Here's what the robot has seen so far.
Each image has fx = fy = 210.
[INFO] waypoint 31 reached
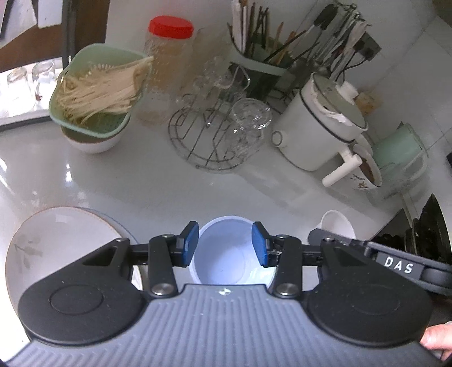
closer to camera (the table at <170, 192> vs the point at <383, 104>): table at <170, 192>
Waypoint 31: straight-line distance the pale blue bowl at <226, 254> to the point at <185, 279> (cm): 8
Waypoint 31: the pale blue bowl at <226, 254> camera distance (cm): 31
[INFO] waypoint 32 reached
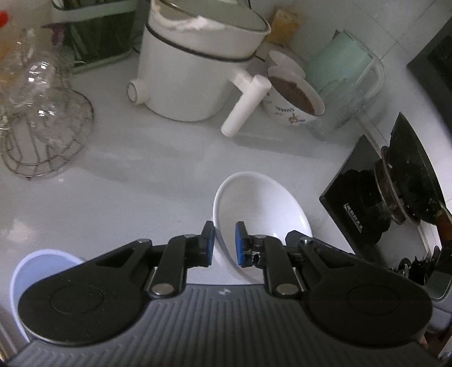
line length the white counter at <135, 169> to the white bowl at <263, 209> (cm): 17
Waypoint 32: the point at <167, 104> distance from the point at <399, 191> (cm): 52
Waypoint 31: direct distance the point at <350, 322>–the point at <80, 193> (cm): 34
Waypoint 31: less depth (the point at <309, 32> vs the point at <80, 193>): point at <80, 193>
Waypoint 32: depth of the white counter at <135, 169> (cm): 27
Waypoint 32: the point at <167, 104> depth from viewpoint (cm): 30
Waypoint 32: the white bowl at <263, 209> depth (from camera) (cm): 21
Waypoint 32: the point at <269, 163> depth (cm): 37
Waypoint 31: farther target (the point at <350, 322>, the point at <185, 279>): point at <185, 279>
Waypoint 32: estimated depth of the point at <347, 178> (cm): 45
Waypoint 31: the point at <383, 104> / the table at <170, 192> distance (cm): 107
